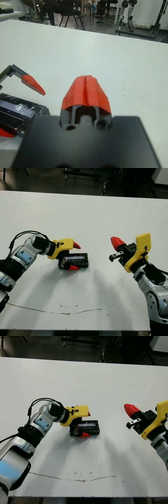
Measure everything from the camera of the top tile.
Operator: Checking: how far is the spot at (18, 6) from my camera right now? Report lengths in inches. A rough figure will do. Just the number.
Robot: 111
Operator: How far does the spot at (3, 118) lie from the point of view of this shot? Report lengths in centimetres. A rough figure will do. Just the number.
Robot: 18
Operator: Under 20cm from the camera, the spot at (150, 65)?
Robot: no
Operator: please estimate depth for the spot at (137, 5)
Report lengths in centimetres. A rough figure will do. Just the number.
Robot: 259
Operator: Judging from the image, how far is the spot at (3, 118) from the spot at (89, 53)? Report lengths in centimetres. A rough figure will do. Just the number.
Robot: 32
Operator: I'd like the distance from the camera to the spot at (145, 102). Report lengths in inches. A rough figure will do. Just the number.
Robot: 10
